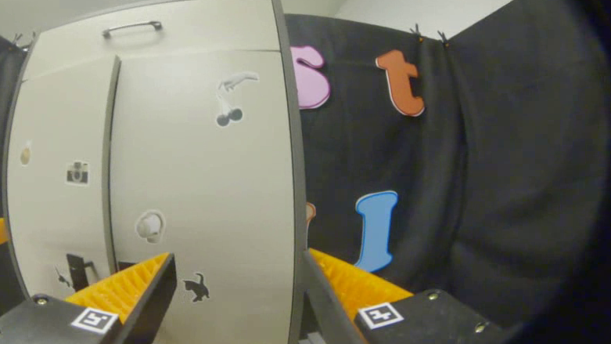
Depth reading at point (x=358, y=214)?
A. 553 centimeters
B. 72 centimeters
C. 142 centimeters
D. 280 centimeters
B. 72 centimeters
In terms of depth, which comes first from the camera: point (x=289, y=1) or point (x=256, y=114)?
A. point (x=256, y=114)
B. point (x=289, y=1)
A. point (x=256, y=114)
How far do you reckon point (x=256, y=114) is from point (x=327, y=50)?
A. 53 centimeters
B. 32 centimeters
A. 53 centimeters
Work out how far point (x=327, y=50) is from the camera's viewpoint.
A. 37 centimeters
B. 71 centimeters
C. 254 centimeters
D. 134 centimeters
B. 71 centimeters
If I'm looking through this camera, how far away is point (x=415, y=139)?
A. 154 centimeters
B. 77 centimeters
C. 38 centimeters
D. 309 centimeters
B. 77 centimeters
What's the as-the-crow-flies distance from point (x=415, y=139) to point (x=202, y=177)?
A. 274 centimeters
B. 69 centimeters
C. 138 centimeters
D. 35 centimeters
B. 69 centimeters
